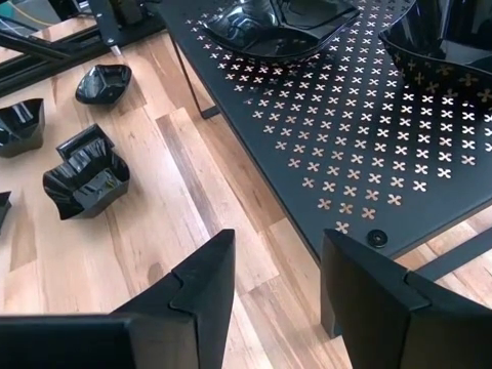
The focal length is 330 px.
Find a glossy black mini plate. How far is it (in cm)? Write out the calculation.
Position in the image: (271, 30)
Edges: (205, 31), (338, 31)
Size in pixels = 338 − 205 = 133 px
Actual size ≈ 9.7 cm
Distance from the camera = focal length × actual size ÷ size in pixels = 330 × 9.7 ÷ 133 = 24.1 cm
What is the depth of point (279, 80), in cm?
23.9
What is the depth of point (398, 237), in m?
0.159
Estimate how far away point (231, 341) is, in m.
0.287
